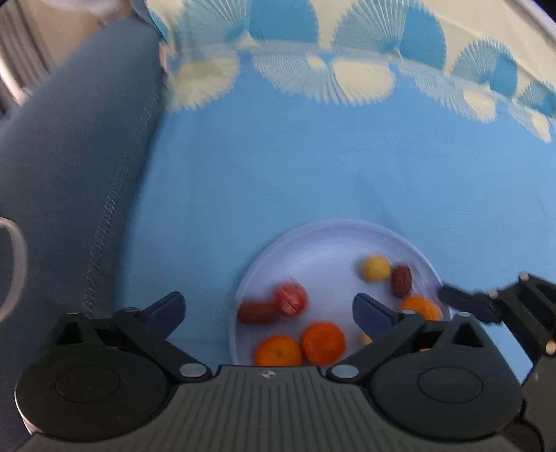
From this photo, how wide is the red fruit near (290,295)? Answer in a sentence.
My estimate is 2.6 centimetres.
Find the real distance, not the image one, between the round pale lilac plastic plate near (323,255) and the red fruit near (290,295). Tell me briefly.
Roughly 5.5 centimetres in a straight line.
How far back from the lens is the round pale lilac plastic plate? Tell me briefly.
Close to 23.7 centimetres.
